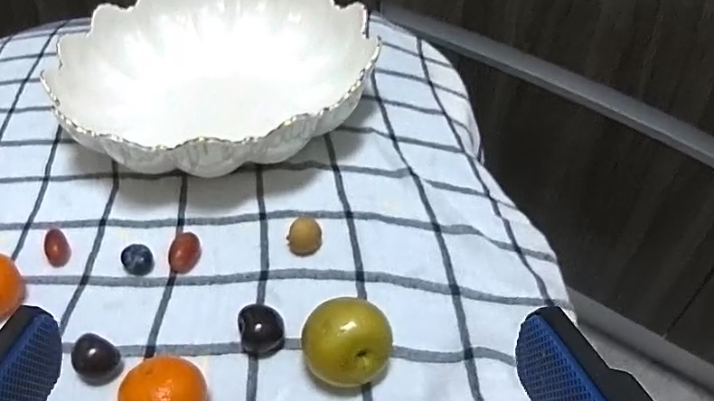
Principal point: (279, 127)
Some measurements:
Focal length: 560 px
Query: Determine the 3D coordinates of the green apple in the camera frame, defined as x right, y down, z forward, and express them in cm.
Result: (2.8, 10.0, 26.4)
